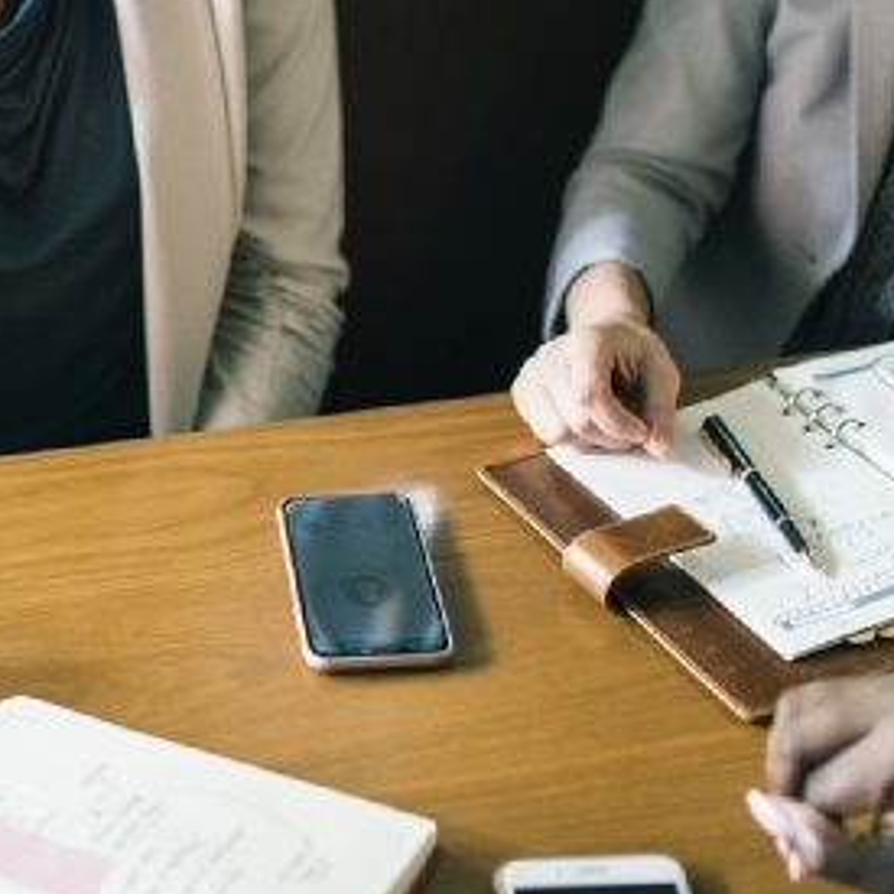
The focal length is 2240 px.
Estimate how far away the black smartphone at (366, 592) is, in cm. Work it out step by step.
Edge pixels: (366, 491), (366, 671)
Real size parallel to the image plane ≈ 10.6 cm
Size in pixels = 671 - 491 = 180 px
Distance from the camera = focal length × real size / size in pixels = 2240 × 10.6 / 180 = 131.9 cm
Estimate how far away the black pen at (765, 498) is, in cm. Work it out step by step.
Edge pixels: (706, 417), (816, 565)
Real size parallel to the image plane ≈ 11.7 cm
Size in pixels = √((816 - 706)² + (565 - 417)²) = 184 px
Distance from the camera = focal length × real size / size in pixels = 2240 × 11.7 / 184 = 142.4 cm
